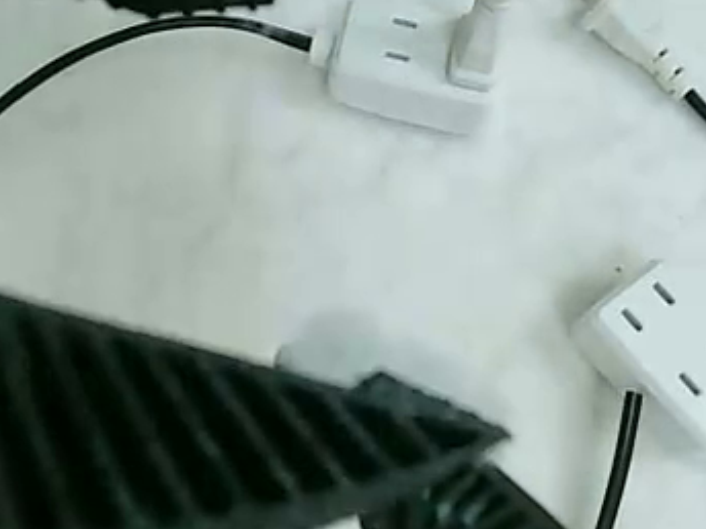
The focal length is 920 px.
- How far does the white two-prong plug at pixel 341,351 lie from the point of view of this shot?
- 0.262 m
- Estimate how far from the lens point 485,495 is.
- 0.109 m
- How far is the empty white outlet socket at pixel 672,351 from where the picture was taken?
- 0.246 m
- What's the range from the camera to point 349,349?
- 0.263 m
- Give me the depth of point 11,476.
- 0.071 m
